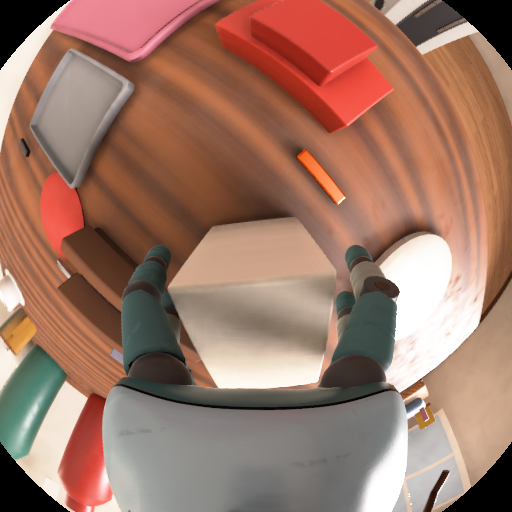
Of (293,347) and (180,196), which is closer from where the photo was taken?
(293,347)

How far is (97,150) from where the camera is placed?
119 mm

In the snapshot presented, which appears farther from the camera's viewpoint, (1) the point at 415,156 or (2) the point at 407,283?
(2) the point at 407,283

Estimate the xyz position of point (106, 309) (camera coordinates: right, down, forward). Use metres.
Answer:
(-0.178, 0.064, 0.172)

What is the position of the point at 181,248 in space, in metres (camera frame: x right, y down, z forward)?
(-0.067, -0.007, 0.163)

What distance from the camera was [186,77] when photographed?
99 millimetres

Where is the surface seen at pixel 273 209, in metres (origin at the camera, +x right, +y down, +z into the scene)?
(0.014, -0.037, 0.148)

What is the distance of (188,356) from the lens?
150mm

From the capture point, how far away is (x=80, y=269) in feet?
0.37

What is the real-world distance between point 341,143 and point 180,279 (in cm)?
14.8

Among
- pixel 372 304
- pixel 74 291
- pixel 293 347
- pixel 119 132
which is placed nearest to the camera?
pixel 372 304

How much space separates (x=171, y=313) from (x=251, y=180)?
0.11 meters

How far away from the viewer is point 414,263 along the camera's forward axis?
0.481ft

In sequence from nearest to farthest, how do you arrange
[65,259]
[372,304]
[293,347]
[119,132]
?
[372,304]
[293,347]
[119,132]
[65,259]

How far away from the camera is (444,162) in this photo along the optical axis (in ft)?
0.38

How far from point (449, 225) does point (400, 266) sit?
10.6 cm

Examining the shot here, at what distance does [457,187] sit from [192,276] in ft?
0.94

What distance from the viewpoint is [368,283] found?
7.1cm

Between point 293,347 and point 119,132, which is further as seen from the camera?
point 119,132

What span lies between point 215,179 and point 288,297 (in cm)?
10.9

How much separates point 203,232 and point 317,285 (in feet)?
0.37

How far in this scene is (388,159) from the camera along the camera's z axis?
0.407 ft

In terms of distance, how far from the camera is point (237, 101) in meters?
0.11
